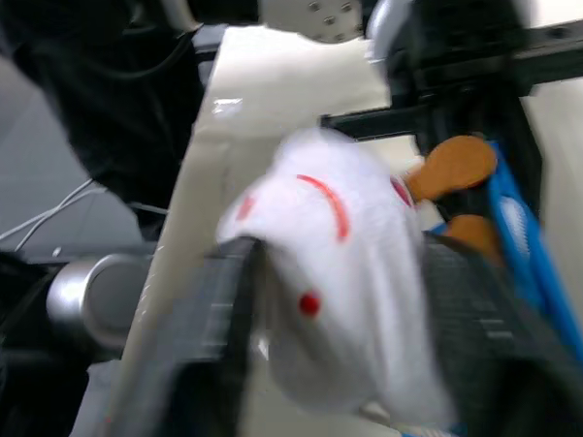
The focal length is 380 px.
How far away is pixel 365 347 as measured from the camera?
0.074 m

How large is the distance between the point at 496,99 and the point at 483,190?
0.134 ft

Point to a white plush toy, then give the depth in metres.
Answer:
[336, 269], 0.077 metres

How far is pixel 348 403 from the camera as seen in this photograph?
0.079 metres

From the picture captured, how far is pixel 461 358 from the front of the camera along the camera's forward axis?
0.065 metres

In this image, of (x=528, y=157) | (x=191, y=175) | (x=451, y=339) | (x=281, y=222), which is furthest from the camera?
(x=191, y=175)

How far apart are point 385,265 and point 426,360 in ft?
0.064

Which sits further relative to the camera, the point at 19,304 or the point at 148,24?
the point at 19,304

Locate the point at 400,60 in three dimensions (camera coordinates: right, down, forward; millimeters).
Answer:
(41, -60, 144)

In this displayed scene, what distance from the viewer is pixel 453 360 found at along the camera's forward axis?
0.221ft

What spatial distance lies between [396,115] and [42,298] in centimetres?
31.7

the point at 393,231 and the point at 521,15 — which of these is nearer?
the point at 393,231

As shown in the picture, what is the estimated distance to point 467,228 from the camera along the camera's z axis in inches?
4.25

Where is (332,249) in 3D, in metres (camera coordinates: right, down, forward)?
(0.008, 0.006, 0.079)

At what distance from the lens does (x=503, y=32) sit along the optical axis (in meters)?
0.127

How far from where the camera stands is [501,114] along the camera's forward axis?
129 millimetres

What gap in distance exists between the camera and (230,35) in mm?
332

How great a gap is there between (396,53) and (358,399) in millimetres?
125
